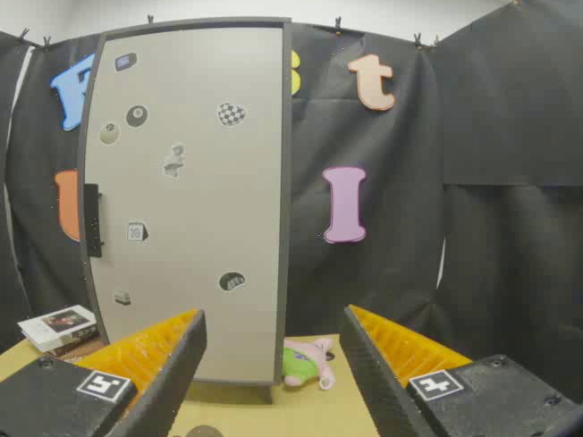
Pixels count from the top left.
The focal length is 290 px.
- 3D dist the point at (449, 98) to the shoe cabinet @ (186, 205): 1286 mm
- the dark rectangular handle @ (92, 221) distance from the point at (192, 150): 244 mm
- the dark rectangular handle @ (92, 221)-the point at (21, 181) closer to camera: The dark rectangular handle @ (92, 221)
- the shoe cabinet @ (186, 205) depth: 467 mm
